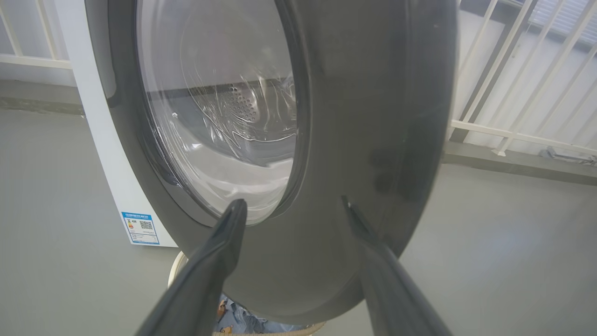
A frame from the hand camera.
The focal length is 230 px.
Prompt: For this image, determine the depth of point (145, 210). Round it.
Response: roughly 50 centimetres

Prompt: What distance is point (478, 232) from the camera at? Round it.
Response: roughly 86 centimetres

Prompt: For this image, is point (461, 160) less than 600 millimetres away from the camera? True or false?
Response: false

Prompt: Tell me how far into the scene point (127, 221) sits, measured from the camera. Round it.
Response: roughly 52 centimetres

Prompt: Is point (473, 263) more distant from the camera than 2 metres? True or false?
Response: false

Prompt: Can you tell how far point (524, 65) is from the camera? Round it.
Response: roughly 107 centimetres

